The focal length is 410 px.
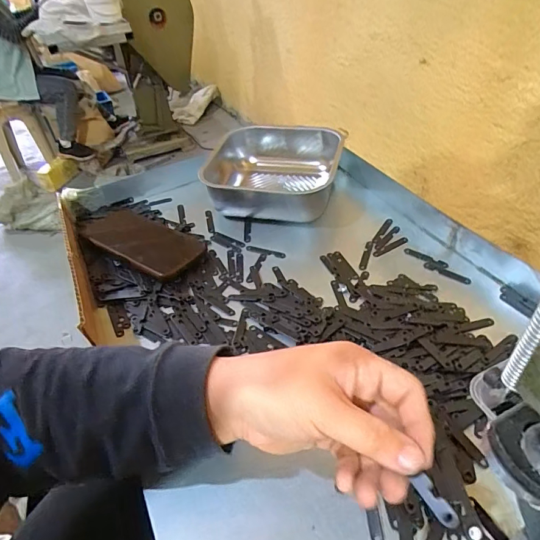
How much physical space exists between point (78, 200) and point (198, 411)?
41.7 cm

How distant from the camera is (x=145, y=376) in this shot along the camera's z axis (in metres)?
0.260

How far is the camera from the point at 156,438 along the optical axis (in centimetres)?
26.6

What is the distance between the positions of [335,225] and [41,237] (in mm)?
1891

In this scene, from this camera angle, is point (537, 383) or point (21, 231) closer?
point (537, 383)

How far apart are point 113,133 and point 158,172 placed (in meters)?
2.198

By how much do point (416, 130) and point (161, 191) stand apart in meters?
1.172

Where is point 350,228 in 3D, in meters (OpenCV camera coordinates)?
(0.104, -0.053, 0.528)

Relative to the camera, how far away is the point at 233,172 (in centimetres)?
65.4

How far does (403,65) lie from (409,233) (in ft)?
4.028

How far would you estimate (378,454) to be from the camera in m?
0.214

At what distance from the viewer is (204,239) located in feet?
1.748

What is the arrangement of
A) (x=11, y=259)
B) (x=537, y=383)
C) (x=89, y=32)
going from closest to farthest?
1. (x=537, y=383)
2. (x=89, y=32)
3. (x=11, y=259)

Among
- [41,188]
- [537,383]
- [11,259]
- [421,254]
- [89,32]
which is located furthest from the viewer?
[41,188]

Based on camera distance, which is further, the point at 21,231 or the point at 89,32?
the point at 21,231

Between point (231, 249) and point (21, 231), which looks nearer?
point (231, 249)

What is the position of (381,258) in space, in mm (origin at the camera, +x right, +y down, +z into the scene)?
(133, -14, 485)

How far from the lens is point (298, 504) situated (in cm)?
28.8

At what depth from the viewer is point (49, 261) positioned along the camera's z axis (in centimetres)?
190.5

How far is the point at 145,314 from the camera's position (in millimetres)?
436

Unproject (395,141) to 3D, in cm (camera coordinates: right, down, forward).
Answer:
(48.6, -50.0, 158.7)

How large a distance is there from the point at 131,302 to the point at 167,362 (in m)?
0.204

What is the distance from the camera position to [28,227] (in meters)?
2.051
